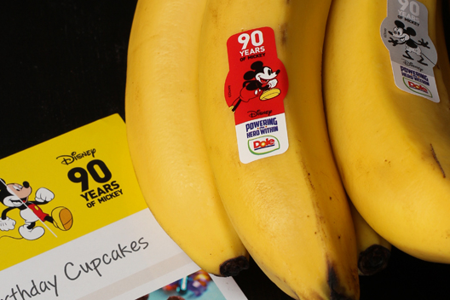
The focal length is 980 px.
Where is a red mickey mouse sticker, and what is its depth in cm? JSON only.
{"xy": [257, 94], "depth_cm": 31.3}
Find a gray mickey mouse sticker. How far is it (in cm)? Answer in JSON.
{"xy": [410, 46], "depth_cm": 31.9}
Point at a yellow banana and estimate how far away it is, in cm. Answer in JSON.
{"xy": [293, 32], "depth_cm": 32.5}
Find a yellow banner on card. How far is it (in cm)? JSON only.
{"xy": [33, 199], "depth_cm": 36.8}
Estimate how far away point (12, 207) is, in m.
0.366
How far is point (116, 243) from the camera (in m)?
0.359
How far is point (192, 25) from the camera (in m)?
0.355
